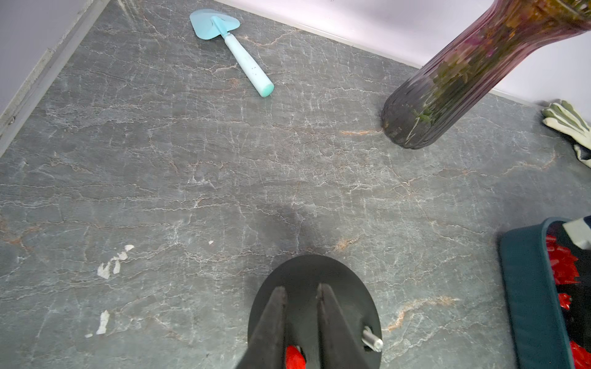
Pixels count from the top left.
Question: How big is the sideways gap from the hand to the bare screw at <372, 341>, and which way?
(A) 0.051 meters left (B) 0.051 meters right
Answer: (B)

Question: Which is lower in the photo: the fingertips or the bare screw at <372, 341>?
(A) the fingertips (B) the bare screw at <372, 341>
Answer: (B)

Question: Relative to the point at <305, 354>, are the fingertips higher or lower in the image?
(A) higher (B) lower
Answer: (A)

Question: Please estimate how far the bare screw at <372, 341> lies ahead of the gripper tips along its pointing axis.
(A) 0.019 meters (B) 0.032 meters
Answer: (A)

